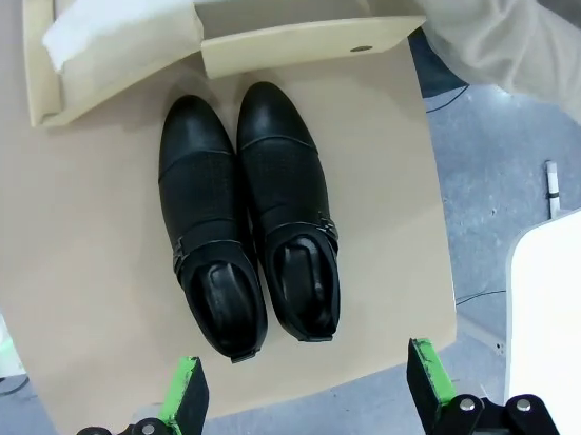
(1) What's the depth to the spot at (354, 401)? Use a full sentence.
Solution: The spot at (354, 401) appears at a camera distance of 144.7 centimeters.
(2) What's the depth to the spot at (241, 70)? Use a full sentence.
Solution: The spot at (241, 70) appears at a camera distance of 39.5 centimeters.
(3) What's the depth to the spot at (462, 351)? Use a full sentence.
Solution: The spot at (462, 351) appears at a camera distance of 150.8 centimeters.
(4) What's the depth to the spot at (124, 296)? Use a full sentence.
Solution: The spot at (124, 296) appears at a camera distance of 41.7 centimeters.
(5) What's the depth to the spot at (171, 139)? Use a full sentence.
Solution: The spot at (171, 139) appears at a camera distance of 37.0 centimeters.
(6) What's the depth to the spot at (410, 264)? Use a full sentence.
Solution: The spot at (410, 264) appears at a camera distance of 46.2 centimeters.
